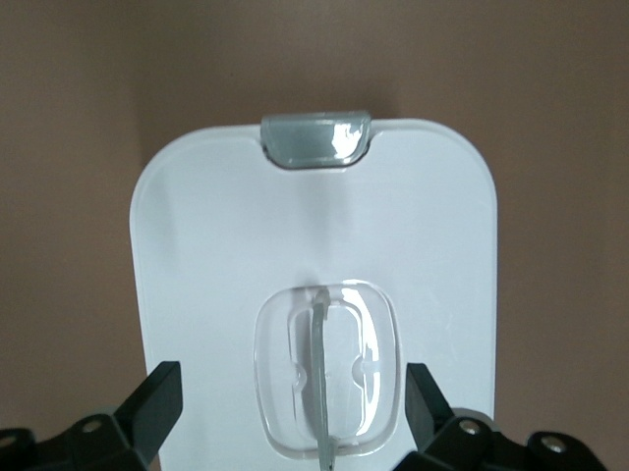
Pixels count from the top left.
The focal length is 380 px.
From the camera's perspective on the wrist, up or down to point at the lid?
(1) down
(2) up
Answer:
2
